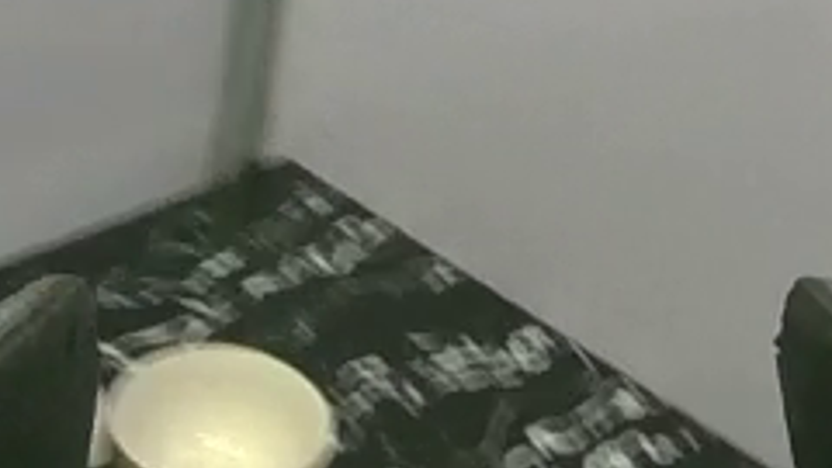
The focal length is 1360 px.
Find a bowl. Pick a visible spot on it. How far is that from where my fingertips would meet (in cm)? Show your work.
Where the fingertips would meet: at (427, 306), depth ~ 14.9 cm
Bowl: at (227, 435), depth ~ 73.6 cm
Ahead = object depth - fingertip depth = 73.6 - 14.9 = 58.7 cm
Right of the fingertips ~ -11.5 cm
Down from the fingertips ~ 14.6 cm
Straight-line distance = sqrt(ahead**2 + right**2 + down**2) = sqrt(58.7**2 + (-11.5)**2 + 14.6**2) = 61.6 cm
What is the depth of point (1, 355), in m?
0.119
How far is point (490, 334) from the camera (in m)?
0.926
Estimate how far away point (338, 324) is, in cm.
90.5
